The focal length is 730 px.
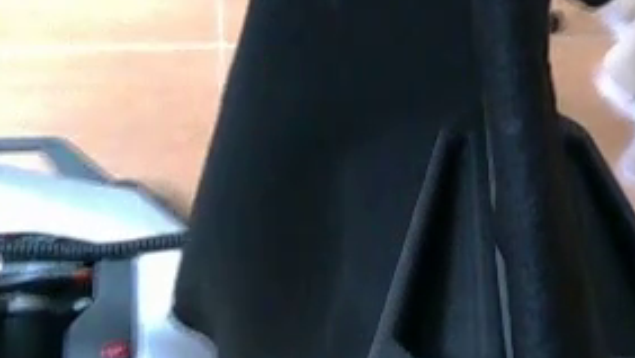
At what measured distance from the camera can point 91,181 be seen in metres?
1.03

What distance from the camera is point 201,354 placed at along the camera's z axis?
3.185 feet

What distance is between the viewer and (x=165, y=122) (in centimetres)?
127.4

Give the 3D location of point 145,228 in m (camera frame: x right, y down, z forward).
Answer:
(-0.218, 0.064, 1.000)

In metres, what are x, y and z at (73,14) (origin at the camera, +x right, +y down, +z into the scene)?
(-0.405, -0.280, 1.314)

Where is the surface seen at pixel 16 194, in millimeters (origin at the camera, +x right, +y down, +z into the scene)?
(-377, 20, 1010)

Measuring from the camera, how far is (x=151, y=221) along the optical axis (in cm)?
100.4

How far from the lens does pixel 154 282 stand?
3.229 ft

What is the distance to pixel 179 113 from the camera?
1280 mm

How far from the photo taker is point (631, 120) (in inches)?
51.88

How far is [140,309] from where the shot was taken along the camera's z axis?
97.6cm

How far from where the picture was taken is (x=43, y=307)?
984 millimetres
